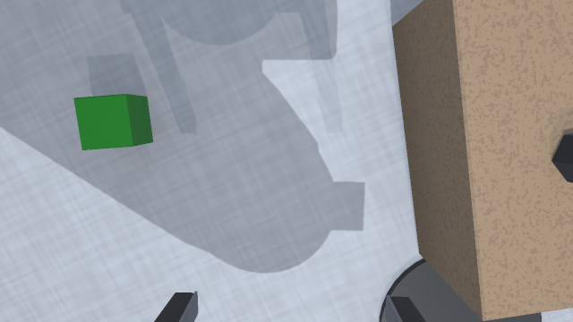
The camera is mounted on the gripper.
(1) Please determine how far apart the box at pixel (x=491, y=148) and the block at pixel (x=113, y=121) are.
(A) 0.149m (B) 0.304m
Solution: A
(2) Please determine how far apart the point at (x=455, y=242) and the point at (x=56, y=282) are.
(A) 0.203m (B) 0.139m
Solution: A
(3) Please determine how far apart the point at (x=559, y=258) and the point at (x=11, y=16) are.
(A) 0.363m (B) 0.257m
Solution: B
